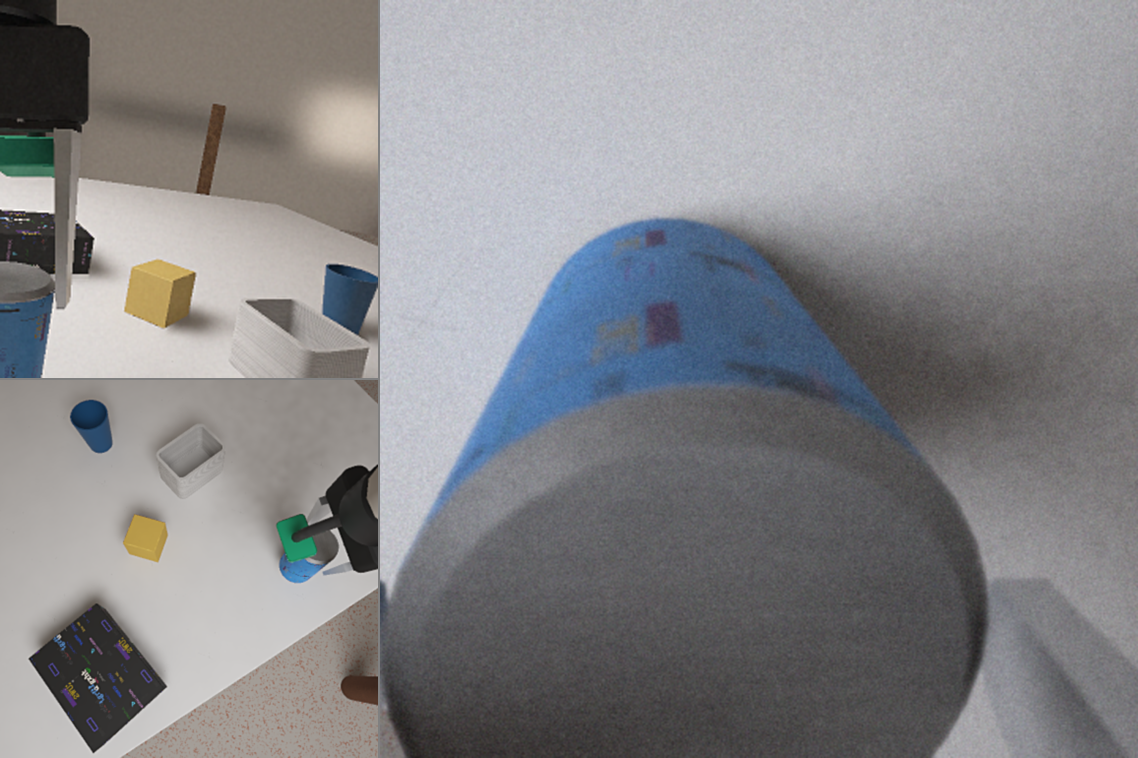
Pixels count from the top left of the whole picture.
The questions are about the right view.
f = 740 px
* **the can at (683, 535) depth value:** 2.8 in
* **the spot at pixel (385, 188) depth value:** 6.6 in
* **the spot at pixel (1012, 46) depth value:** 7.0 in
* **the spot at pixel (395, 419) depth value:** 7.4 in
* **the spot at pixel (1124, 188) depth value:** 7.6 in
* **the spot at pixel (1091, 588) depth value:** 9.4 in
